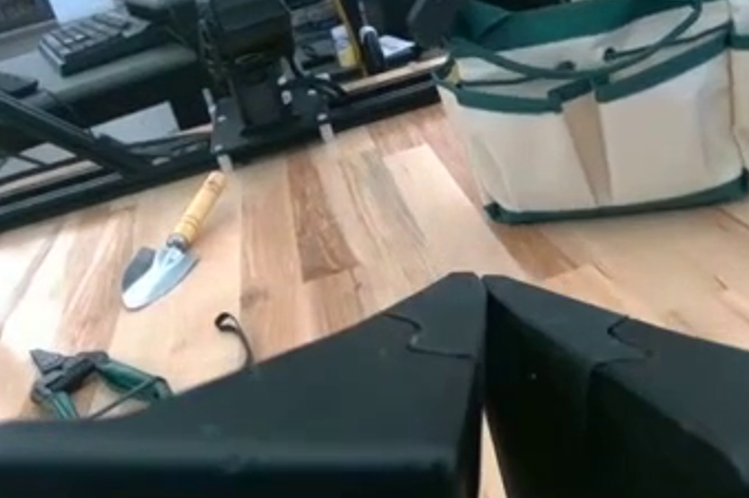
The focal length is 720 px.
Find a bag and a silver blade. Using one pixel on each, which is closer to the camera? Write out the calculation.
Bag: at (617, 91), depth: about 41.2 cm
Silver blade: at (173, 264), depth: about 53.8 cm
Comparison: 41.2 < 53.8
Closer to the camera: bag
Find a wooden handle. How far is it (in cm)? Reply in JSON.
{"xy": [213, 189], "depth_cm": 62.6}
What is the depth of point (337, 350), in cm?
6.3
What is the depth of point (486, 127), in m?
0.450
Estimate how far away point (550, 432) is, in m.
0.071
